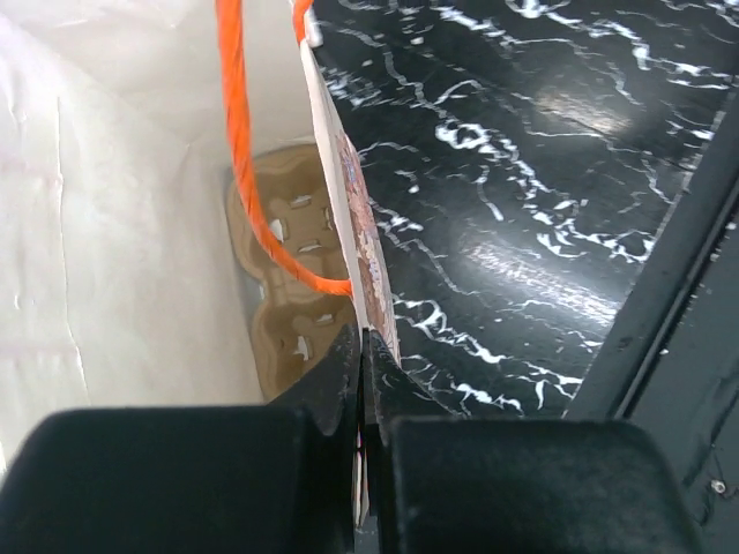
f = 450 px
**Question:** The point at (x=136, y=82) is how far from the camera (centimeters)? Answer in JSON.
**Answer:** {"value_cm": 25.7}

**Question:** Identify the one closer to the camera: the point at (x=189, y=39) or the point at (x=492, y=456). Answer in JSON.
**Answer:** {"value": "point at (x=492, y=456)"}

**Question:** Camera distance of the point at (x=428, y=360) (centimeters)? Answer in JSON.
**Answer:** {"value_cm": 38.3}

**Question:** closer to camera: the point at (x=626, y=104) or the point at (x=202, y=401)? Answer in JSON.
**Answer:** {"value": "point at (x=202, y=401)"}

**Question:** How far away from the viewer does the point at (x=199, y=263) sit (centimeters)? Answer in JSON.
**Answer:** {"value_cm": 31.5}

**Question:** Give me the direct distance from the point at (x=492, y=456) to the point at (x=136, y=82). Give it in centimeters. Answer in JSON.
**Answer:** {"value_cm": 29.3}

